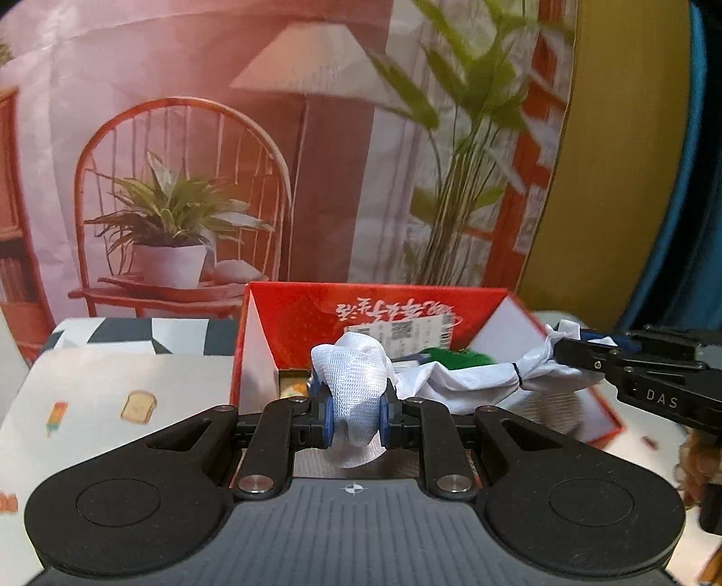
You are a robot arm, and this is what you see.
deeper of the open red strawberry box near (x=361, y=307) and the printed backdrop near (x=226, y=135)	the printed backdrop
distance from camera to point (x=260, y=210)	55.9cm
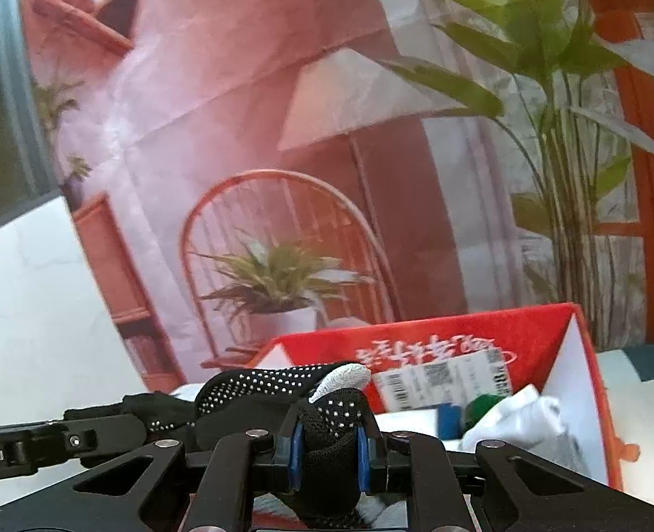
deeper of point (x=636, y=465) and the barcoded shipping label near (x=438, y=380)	the barcoded shipping label near (x=438, y=380)
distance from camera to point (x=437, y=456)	7.9cm
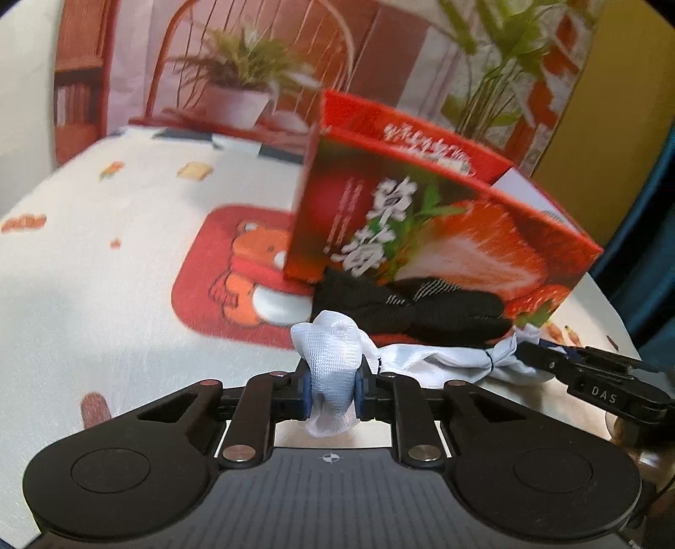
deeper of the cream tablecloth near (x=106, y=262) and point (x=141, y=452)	the cream tablecloth near (x=106, y=262)
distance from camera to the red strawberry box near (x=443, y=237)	22.9cm
